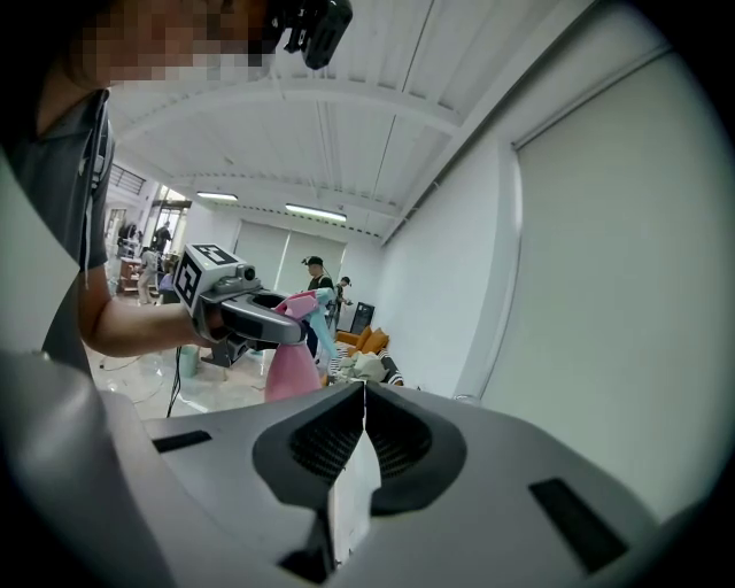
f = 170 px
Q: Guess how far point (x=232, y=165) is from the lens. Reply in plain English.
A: Along the camera's viewing axis, point (x=232, y=165) is 215.5 centimeters out.
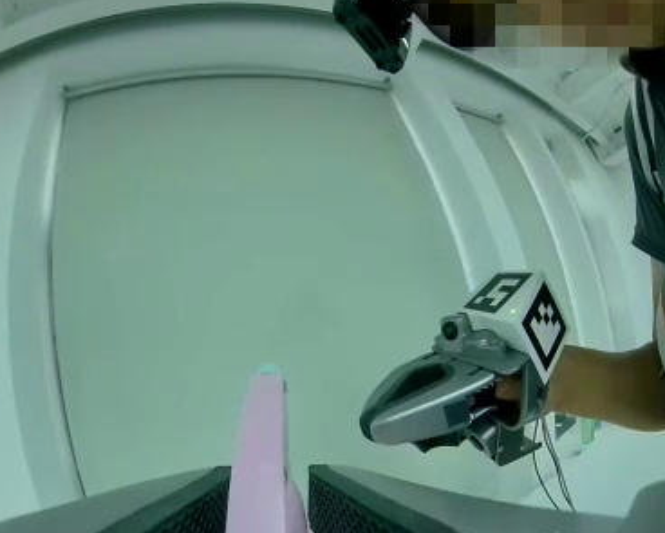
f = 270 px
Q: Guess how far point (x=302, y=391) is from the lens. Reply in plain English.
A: Along the camera's viewing axis, point (x=302, y=391) is 74.4 centimeters out.
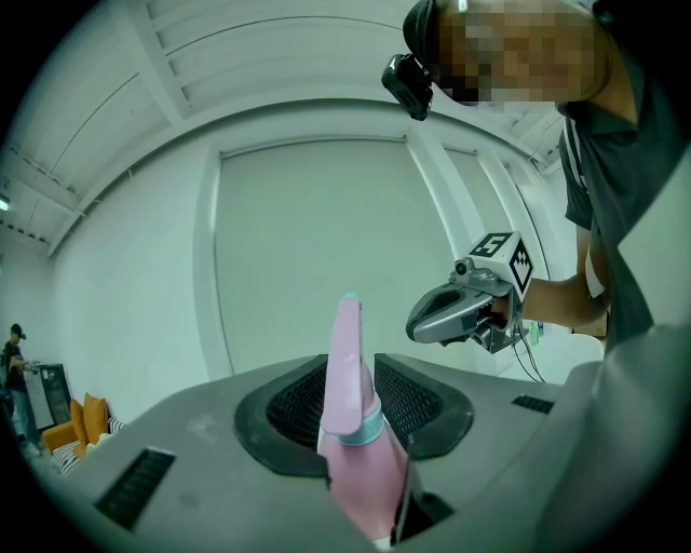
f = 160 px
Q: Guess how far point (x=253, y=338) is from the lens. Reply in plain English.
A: Along the camera's viewing axis, point (x=253, y=338) is 78.2 centimeters out.
